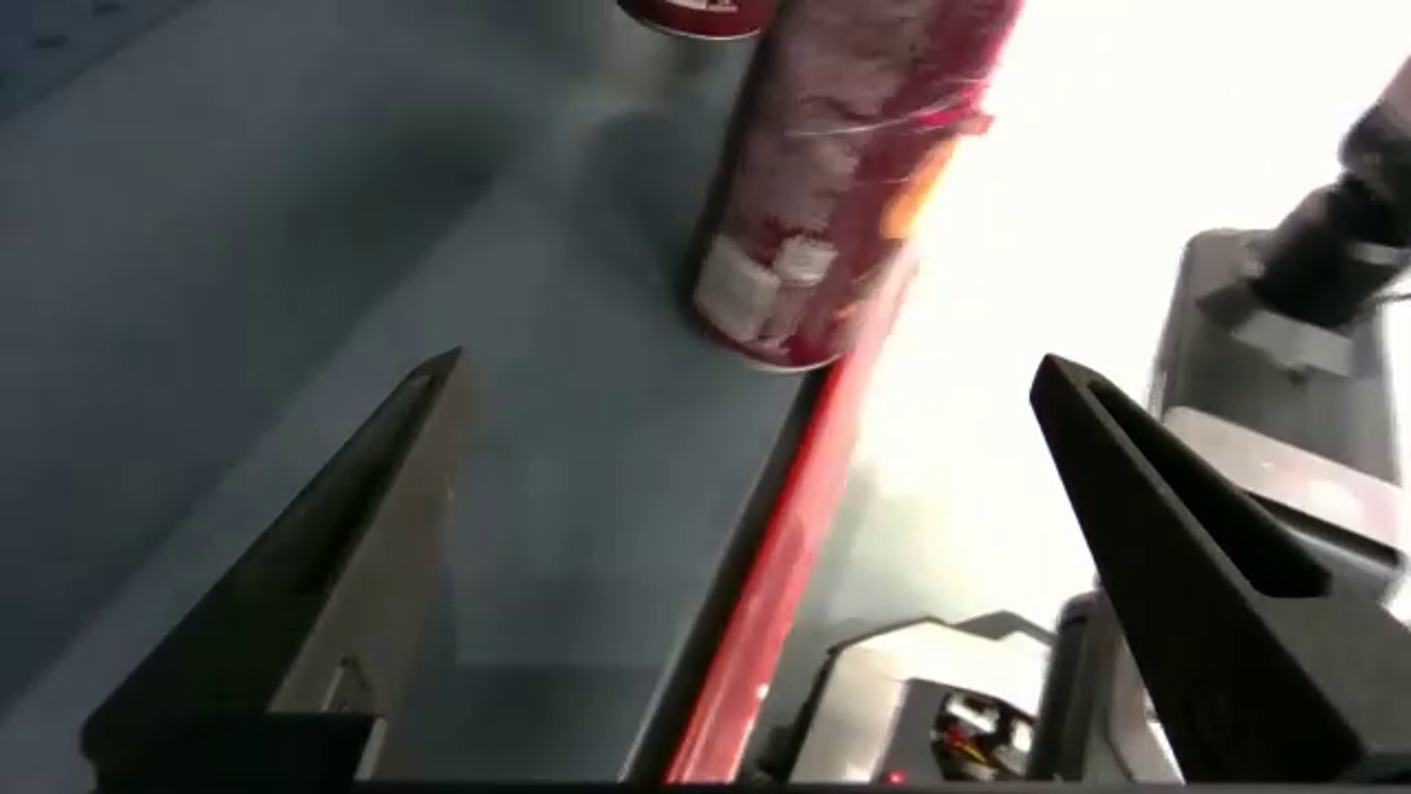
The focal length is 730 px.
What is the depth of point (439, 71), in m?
0.300
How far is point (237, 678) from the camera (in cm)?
6.8
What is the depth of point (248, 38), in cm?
29.1
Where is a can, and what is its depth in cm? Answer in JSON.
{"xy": [860, 98], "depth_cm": 16.4}
